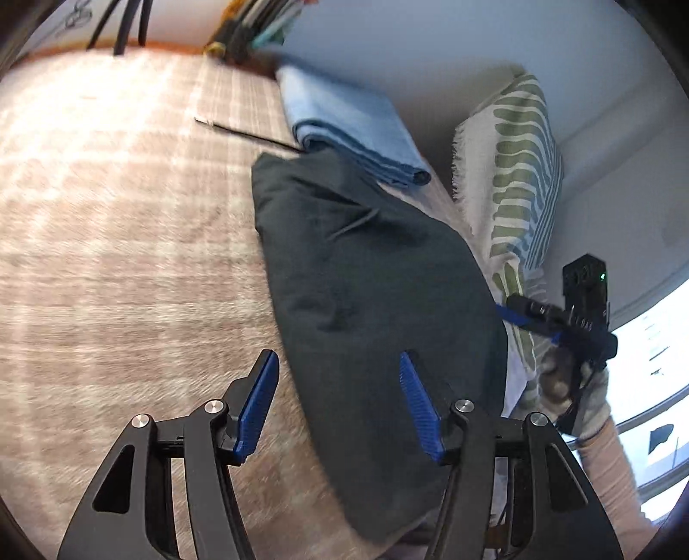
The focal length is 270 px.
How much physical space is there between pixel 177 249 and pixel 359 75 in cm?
46.3

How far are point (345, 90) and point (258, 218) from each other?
32.6 centimetres

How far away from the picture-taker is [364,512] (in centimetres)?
10.9

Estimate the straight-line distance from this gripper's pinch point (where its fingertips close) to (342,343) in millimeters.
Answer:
14

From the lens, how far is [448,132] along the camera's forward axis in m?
0.561

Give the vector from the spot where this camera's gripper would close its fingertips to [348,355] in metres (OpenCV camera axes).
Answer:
(0.004, 0.003, 0.011)

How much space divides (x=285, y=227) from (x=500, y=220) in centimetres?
51.7

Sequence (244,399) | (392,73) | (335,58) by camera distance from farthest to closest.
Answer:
(392,73) > (335,58) > (244,399)

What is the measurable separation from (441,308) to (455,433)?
0.143m

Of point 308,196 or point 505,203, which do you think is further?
point 505,203

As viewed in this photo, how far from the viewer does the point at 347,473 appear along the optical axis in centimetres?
11.7

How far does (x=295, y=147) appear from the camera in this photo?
23.7 cm

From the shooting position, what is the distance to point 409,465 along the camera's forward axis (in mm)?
126

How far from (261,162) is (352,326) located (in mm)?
140

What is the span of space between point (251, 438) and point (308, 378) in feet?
0.211

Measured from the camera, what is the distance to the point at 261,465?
102 mm

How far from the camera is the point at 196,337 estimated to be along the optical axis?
0.112 meters

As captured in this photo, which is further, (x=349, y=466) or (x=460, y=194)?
(x=460, y=194)

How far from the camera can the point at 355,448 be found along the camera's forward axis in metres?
0.122

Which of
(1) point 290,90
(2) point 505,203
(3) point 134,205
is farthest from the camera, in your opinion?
(2) point 505,203

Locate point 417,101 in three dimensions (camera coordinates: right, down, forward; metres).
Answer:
(0.165, -0.401, 0.457)

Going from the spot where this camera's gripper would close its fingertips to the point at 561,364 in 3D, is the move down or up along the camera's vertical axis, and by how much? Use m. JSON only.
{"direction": "down", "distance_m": 0.052}

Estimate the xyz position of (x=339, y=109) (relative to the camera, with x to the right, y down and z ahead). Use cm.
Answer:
(-0.2, -22.3, 28.1)

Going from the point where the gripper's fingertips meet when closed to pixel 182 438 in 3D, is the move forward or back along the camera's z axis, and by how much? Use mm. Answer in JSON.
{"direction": "back", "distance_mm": 71}

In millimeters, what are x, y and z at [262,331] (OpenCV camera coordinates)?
(-42, 25, 137)

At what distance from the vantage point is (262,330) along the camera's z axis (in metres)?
0.137

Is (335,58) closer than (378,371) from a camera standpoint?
No
